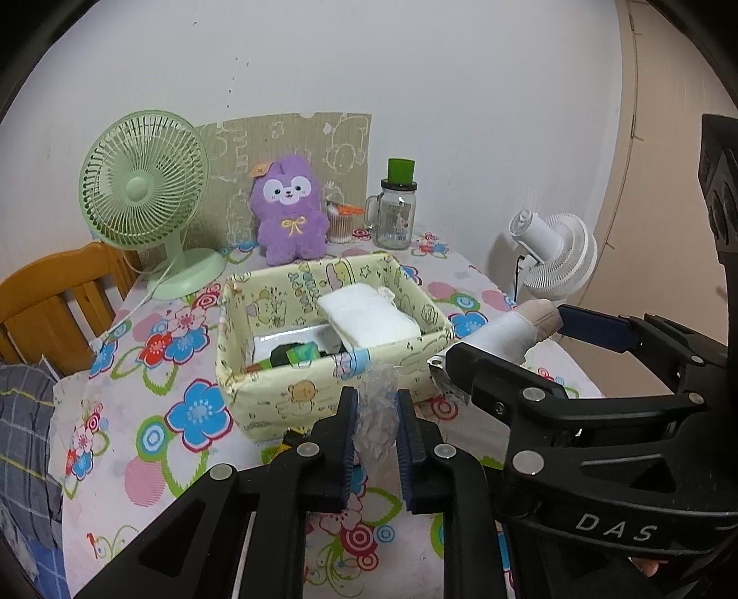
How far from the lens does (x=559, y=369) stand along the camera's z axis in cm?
33.2

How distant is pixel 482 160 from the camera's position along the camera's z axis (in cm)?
64.9

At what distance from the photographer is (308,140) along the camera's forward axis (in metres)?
0.50

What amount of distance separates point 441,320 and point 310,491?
205 millimetres

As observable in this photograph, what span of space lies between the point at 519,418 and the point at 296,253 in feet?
1.63

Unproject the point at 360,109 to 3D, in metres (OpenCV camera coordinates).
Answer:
(-0.026, -0.457, 0.483)

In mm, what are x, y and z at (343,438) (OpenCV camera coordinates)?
(-9, 36, 81)

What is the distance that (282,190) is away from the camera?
0.47m

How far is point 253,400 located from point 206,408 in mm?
128

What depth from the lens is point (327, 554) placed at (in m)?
0.17

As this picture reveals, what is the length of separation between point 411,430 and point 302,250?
0.47 meters

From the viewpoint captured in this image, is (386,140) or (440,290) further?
(386,140)

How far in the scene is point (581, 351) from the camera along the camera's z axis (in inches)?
42.84

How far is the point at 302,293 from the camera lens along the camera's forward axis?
32.1 centimetres

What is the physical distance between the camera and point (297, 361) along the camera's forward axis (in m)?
0.25

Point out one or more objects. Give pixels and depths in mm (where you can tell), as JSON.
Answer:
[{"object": "fuzzy purple bunny toy", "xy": [287, 211], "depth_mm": 469}, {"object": "table", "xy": [138, 479]}, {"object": "crinkly clear plastic bag", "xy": [376, 414]}, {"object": "light green desk fan", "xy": [142, 193]}, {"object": "green lid", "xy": [401, 171], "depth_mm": 482}]

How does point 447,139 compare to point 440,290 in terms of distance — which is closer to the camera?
point 440,290

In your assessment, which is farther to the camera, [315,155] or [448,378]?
[315,155]
